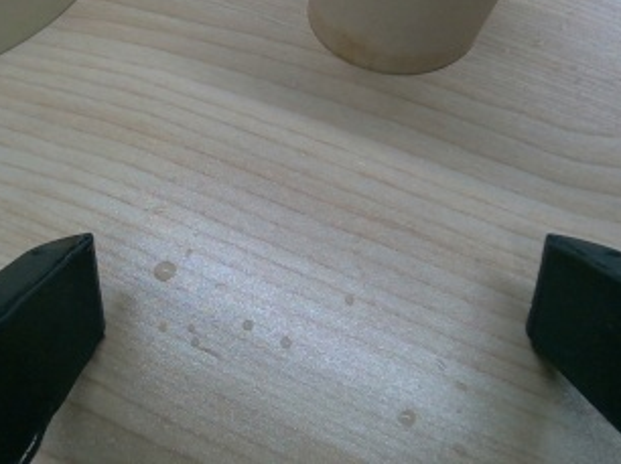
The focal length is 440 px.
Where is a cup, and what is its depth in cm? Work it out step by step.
Location: (396, 23)
Opposite edges: (313, 26), (479, 26)
Span in the image = 479 − 313 = 166 px
True span ≈ 4.7 cm
Distance from the camera = focal length × true span / span in the image = 440 × 4.7 / 166 = 12.5 cm
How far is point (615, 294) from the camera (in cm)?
6.8
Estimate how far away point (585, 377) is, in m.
0.074
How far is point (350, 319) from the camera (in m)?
0.101
